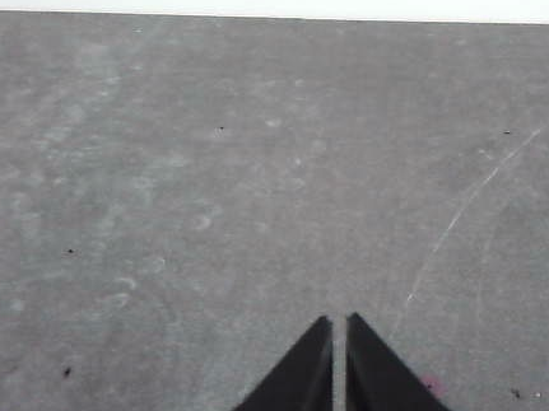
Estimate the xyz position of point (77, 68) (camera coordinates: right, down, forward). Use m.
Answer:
(-0.182, -0.129, 0.559)

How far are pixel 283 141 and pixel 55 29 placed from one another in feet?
1.151

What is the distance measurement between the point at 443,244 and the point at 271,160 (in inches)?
5.61

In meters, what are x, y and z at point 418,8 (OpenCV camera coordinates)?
(0.168, -0.231, 0.655)

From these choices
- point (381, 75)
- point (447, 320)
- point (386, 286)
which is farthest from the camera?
point (381, 75)

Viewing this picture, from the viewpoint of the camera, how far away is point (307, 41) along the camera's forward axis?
2.021 ft

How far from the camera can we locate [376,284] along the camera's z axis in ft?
0.994

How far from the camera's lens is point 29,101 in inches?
19.71

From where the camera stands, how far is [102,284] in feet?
1.025

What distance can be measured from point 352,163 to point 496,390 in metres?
0.200

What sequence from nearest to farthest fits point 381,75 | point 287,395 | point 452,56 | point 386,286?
point 287,395 < point 386,286 < point 381,75 < point 452,56

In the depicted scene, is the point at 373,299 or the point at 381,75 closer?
the point at 373,299

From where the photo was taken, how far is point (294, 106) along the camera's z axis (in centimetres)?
48.6

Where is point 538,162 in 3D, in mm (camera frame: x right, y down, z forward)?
(191, -32, 401)

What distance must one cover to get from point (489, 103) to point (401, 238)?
0.215 m

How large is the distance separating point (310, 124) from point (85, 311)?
0.234 m

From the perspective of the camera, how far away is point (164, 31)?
64.6 cm

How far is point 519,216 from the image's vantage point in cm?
34.8

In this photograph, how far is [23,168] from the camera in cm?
41.0

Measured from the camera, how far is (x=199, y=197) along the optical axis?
37.6 centimetres

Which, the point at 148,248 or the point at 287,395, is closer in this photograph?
the point at 287,395

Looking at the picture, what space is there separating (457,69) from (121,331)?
411 millimetres

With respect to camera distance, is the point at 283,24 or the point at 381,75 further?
the point at 283,24
